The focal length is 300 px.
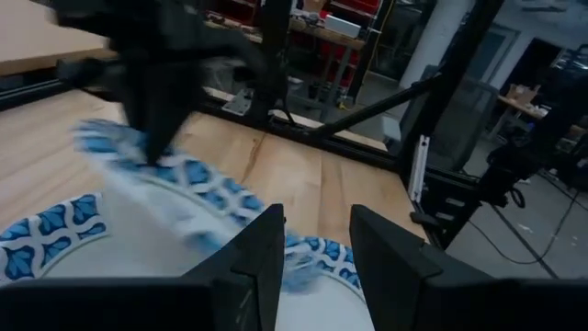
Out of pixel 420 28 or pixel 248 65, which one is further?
pixel 420 28

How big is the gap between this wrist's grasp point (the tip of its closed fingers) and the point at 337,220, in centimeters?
37.5

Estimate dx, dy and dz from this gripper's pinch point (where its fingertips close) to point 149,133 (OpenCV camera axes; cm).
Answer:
(-12.6, -4.7, 12.5)

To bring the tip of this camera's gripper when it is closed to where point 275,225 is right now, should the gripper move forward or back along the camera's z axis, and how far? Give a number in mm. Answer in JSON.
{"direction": "back", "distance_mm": 23}

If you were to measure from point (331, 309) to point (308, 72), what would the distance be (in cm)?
318.8

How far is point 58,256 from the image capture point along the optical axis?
0.878 feet

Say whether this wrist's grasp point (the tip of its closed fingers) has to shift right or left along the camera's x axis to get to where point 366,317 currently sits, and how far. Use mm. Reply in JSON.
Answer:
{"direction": "right", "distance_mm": 69}

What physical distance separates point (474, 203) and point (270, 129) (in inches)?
20.14

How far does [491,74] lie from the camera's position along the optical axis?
4.350 m

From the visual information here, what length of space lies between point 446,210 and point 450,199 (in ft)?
0.096

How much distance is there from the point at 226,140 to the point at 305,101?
264.0 centimetres

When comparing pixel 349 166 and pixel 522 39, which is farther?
pixel 522 39

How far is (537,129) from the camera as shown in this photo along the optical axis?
589 millimetres

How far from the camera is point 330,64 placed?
10.431ft

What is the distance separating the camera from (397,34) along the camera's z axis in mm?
4594

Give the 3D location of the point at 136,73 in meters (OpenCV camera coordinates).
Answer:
(-0.128, -0.077, 0.237)

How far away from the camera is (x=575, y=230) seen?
2.707 metres

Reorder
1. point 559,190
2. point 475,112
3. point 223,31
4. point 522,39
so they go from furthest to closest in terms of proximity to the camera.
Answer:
1. point 522,39
2. point 559,190
3. point 475,112
4. point 223,31

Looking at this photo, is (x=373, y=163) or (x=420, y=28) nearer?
(x=373, y=163)

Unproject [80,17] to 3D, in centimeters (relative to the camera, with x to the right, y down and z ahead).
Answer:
(-14.7, -10.3, 20.0)

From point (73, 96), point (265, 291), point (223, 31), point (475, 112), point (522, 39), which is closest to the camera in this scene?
point (265, 291)

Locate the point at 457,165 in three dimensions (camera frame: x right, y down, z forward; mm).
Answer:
(889, -15, 1634)

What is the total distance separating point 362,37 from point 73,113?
2248 mm

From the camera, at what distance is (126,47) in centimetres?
23.5

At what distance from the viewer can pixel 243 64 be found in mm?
226

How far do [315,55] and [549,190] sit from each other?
10.470 feet

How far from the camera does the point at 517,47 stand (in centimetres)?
411.1
